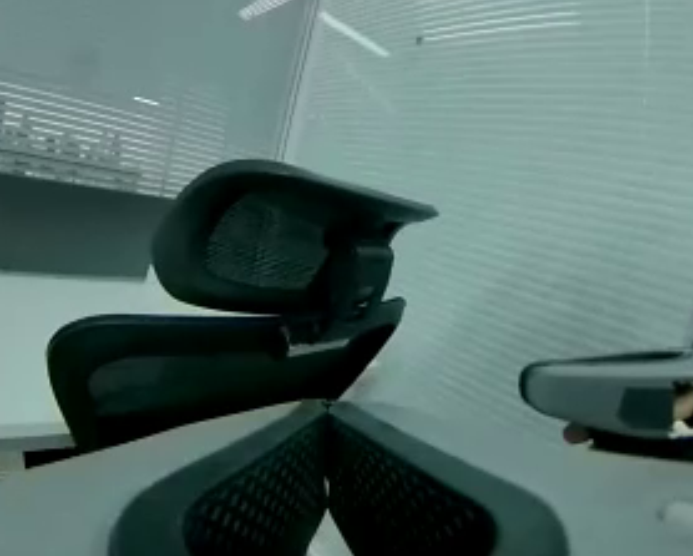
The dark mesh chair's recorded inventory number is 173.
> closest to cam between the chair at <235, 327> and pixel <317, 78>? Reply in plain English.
In this photo, of the chair at <235, 327> and pixel <317, 78>, the one closer to the camera is the chair at <235, 327>.
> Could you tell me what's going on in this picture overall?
This is a tilted, greenish view of an indoor space that looks like an office, with a dark mesh chair in the middle and a wide slatted blind behind it. Two dark gripper fingers come up from the bottom, and a grey object with part of a hand beside it sits at the right edge.
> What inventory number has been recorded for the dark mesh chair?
Its inventory number is 173.
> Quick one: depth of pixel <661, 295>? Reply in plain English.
From the viewpoint of this photo, pixel <661, 295> is 53.8 cm away.
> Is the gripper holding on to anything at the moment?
No, nothing
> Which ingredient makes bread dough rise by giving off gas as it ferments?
Yeast
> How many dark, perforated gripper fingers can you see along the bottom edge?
There are two gripper fingers.
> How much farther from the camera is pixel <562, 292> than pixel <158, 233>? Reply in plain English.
The camera's distance to pixel <562, 292> is greater than its distance to pixel <158, 233> by 32.3 cm.
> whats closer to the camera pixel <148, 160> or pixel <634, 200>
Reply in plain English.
Pixel <148, 160> and pixel <634, 200> differ in depth, and the closer of them is pixel <634, 200>.
